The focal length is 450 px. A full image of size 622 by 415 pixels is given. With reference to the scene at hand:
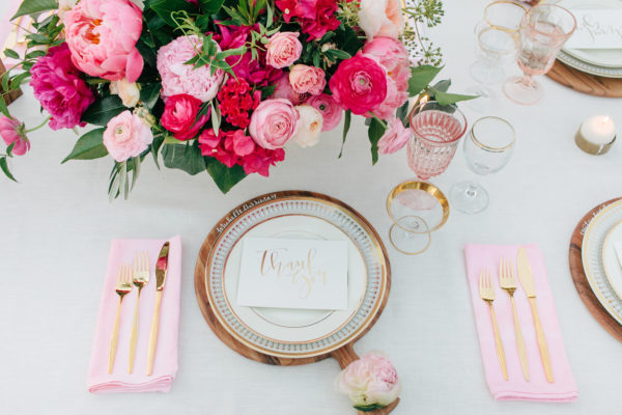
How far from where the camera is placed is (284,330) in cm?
77

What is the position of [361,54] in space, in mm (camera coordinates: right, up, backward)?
(80, 244, -720)

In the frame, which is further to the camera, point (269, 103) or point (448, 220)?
point (448, 220)

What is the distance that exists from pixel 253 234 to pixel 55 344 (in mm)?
388

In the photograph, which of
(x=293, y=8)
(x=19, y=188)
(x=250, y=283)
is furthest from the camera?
(x=19, y=188)

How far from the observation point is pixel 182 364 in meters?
0.77

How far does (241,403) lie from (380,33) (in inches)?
25.3

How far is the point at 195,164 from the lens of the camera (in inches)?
32.1

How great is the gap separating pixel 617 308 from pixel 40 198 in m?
1.13

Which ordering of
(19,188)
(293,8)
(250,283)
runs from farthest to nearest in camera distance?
1. (19,188)
2. (250,283)
3. (293,8)

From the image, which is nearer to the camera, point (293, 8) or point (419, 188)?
point (293, 8)

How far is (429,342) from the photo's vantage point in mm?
788

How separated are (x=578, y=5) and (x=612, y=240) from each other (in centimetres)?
67

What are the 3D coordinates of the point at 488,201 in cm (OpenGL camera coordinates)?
(37, 1, -94)

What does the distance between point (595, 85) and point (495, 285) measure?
2.01 feet

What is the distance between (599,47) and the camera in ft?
3.58

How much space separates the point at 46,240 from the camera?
35.1 inches

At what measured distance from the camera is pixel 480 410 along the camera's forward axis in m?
0.73

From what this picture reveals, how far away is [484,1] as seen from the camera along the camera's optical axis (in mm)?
1258

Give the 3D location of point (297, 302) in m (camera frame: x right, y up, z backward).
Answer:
(-0.02, -0.16, -0.79)

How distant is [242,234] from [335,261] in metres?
0.19

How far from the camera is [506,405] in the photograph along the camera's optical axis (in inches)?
28.8

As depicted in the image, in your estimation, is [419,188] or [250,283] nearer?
[250,283]
